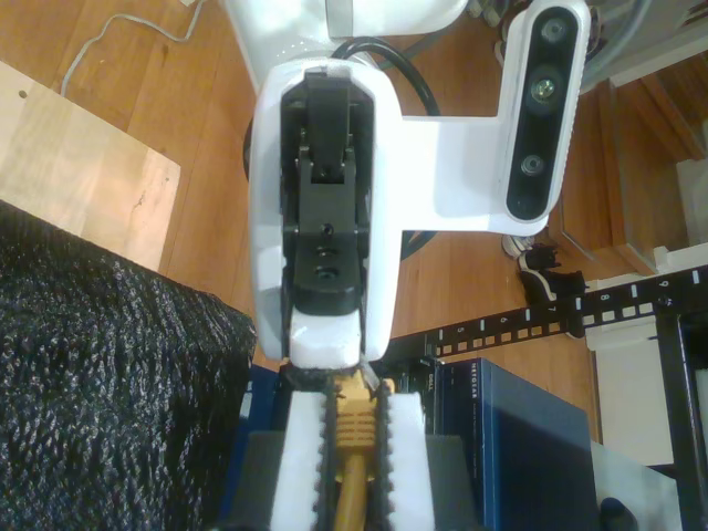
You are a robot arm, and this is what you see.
Please tell me the depth of pixel (93, 77) as seen from the camera.
1. 1577.2 cm
2. 340.2 cm
3. 158.0 cm
4. 732.5 cm
3
Please tell me the depth of pixel (462, 430) as seen from the camera.
1. 56.9 cm
2. 37.0 cm
3. 24.1 cm
4. 87.5 cm
1
So how far away from us is pixel (190, 253) in this picture?
1. 166.6 cm
2. 303.6 cm
1
What's the camera depth reading for pixel (194, 360)?
1. 31.7 cm
2. 61.6 cm
2
Is pixel (606, 251) nearer to the camera than pixel (86, 403), or the other way round?
1. pixel (86, 403)
2. pixel (606, 251)
1
How far is pixel (580, 448) from where the picture was taken?
1. 72.4 cm
2. 39.3 cm
3. 133.1 cm
1
I'd like to know the distance between pixel (194, 360) and pixel (580, 448).
1. 19.5 cm
2. 41.5 cm
2
